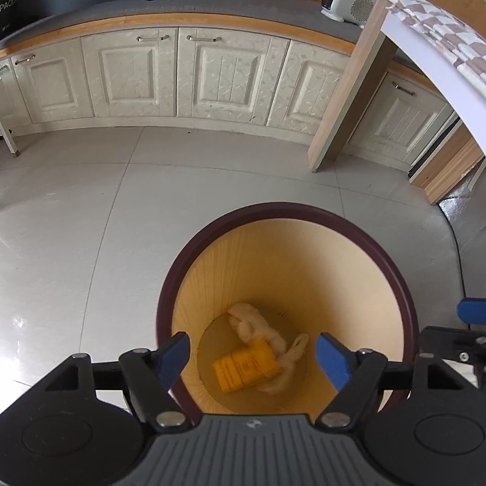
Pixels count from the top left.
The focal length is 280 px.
* **the yellow box width across (centimeters):** 6.3
* **camera depth of the wooden leg (centimeters):** 71.0
* **sensor-to-yellow box distance (centimeters):** 40.4
